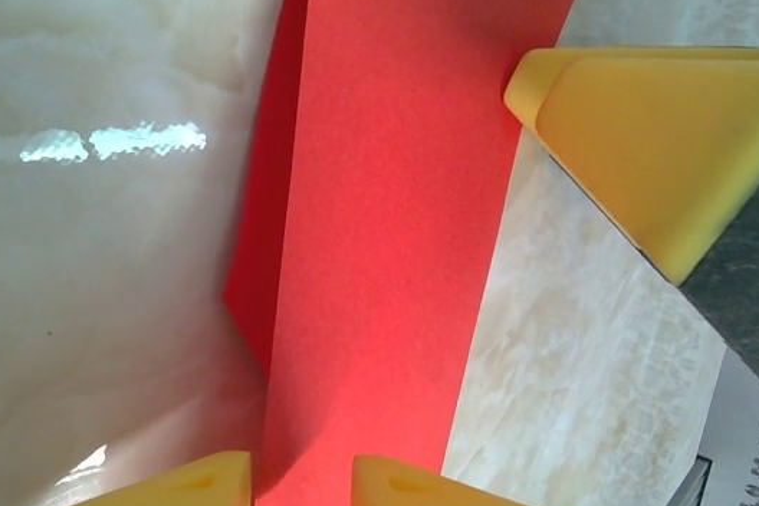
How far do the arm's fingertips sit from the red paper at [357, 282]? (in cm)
roughly 4.8 cm
